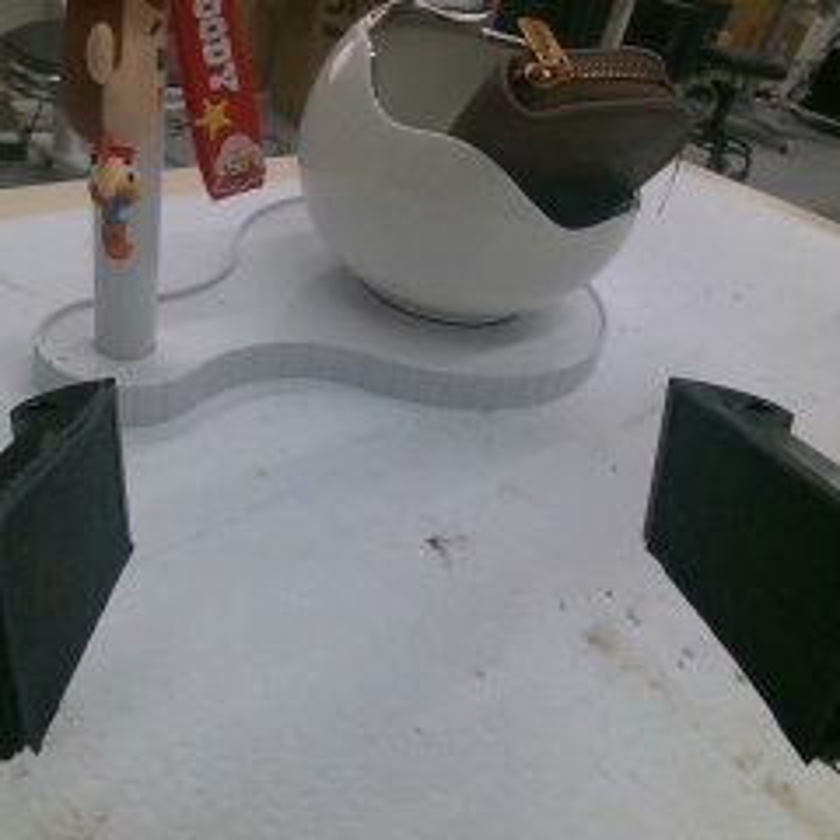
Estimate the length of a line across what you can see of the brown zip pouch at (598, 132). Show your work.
Physical size ≈ 6.0 cm
Endpoints: (513, 59), (648, 175)
Size in the image = √((648 - 513)² + (175 - 59)²) = 178 px
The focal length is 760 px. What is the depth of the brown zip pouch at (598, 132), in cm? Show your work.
Depth = focal length × physical size / size in the image = 760 × 6.0 / 178 = 25.6 cm
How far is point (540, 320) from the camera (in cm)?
32.3
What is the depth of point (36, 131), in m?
1.981
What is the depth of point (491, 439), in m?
0.272
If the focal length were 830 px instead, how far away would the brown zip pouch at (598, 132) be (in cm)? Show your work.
Depth = focal length × physical size / size in the image = 830 × 6.0 / 178 = 28.0 cm
